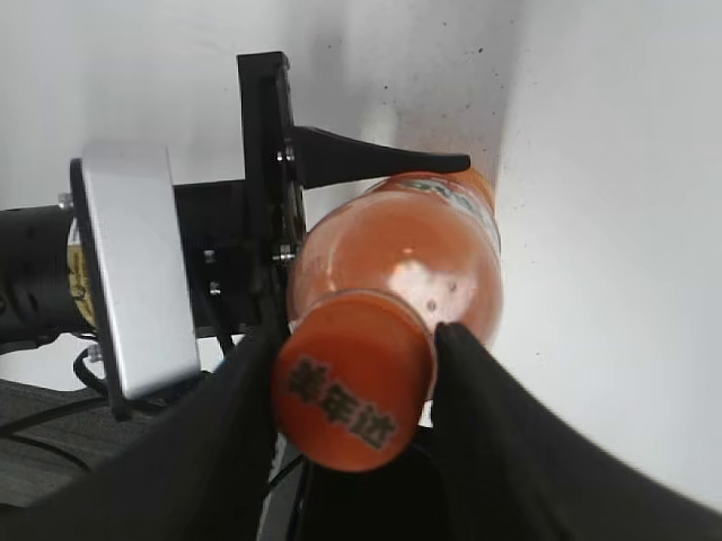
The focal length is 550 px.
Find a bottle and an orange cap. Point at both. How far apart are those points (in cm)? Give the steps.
Bottle: pixel (402, 262), depth ≈ 14.2 cm
Orange cap: pixel (354, 372), depth ≈ 10.3 cm
Difference in the image plane ≈ 2.3 cm
Depth difference = 14.2 - 10.3 = 3.9 cm
Total distance = sqrt(difference in the image plane^2 + depth difference^2) = sqrt(2.3^2 + 3.9^2) = 4.5 cm
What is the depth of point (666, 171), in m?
0.289
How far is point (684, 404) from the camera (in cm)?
31.5
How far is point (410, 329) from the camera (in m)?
0.111
